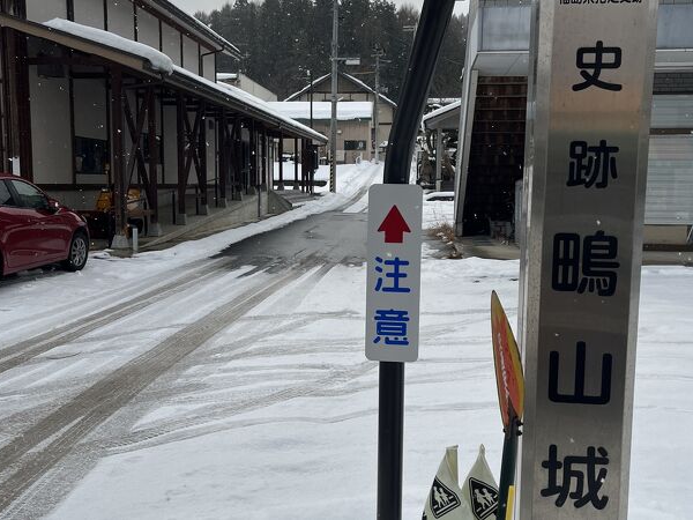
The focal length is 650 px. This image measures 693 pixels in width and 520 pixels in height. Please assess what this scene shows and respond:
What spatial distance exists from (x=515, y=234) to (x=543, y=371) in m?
14.1

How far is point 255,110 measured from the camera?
2210cm

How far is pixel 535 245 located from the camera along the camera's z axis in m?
2.56

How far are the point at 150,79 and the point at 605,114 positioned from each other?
14.0 m

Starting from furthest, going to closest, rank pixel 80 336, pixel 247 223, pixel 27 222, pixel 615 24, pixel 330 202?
pixel 330 202
pixel 247 223
pixel 27 222
pixel 80 336
pixel 615 24

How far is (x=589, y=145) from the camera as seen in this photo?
2.49 metres

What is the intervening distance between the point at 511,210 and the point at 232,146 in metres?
15.5

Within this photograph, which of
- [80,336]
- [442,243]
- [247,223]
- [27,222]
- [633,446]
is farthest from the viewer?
[247,223]

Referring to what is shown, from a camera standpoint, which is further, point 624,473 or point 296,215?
point 296,215

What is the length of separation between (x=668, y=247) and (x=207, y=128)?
64.6 feet

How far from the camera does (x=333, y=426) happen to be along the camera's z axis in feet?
16.4

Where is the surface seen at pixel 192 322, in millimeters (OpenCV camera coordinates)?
(-1977, 807, 8366)

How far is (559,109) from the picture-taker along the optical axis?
2501 mm

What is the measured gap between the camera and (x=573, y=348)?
2557 mm

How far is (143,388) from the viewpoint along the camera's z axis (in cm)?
587

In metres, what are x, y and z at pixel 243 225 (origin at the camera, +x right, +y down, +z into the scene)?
(-3.54, -1.17, 22.34)

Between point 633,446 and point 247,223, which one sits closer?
point 633,446

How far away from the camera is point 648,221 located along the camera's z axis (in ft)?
46.5

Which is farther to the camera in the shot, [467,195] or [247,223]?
[247,223]

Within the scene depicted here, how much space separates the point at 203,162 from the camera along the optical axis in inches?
835

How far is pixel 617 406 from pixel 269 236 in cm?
1671

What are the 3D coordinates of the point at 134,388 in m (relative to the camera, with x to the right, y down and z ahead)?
(-1.91, 1.16, 5.87)

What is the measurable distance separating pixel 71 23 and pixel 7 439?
12163 millimetres
